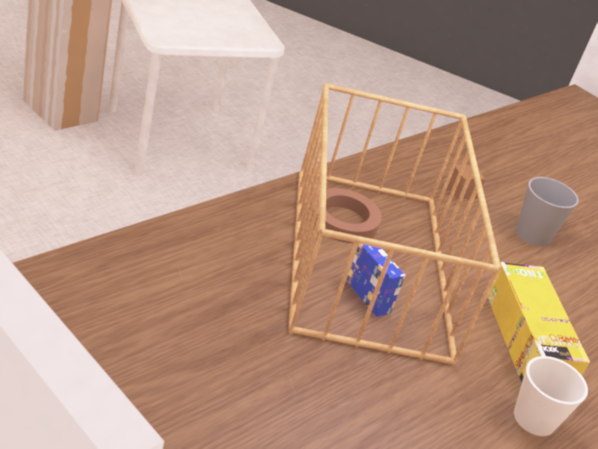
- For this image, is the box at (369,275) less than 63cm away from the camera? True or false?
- false
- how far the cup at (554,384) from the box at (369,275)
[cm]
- Just about 29cm.
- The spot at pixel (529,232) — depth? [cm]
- About 152cm.
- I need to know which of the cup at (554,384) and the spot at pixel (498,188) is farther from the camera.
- The spot at pixel (498,188) is further away.
